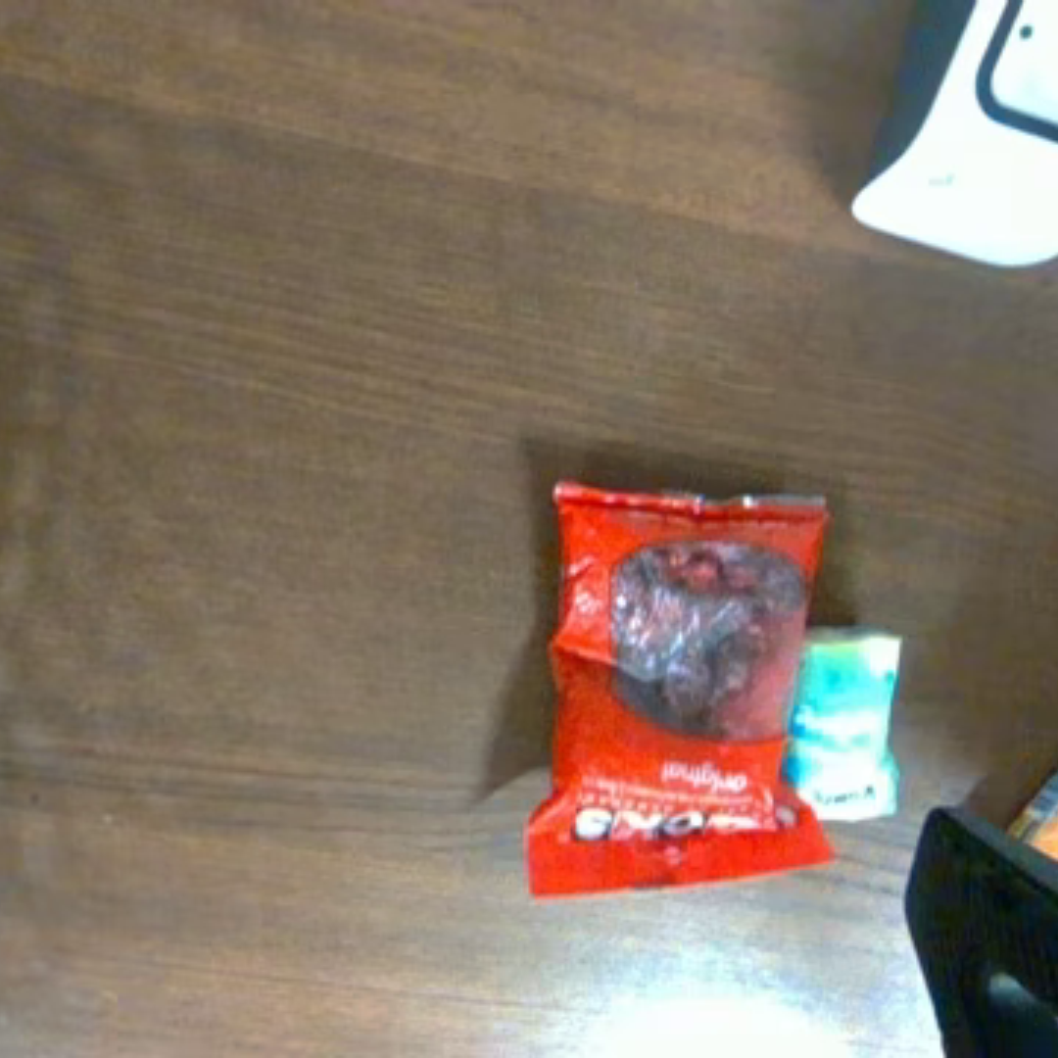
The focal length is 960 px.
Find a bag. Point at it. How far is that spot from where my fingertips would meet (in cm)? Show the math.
Where the fingertips would meet: at (443, 869), depth: about 9.5 cm
Bag: at (671, 809), depth: about 36.4 cm
Ahead = object depth - fingertip depth = 36.4 - 9.5 = 26.9 cm
Right of the fingertips: about 8.4 cm
Down from the fingertips: about 7.2 cm
Straight-line distance = sqrt(ahead^2 + right^2 + down^2) = sqrt(26.9^2 + 8.4^2 + 7.2^2) = 29.1 cm
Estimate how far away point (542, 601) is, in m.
0.396
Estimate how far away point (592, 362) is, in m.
0.394
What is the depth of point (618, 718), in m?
0.371
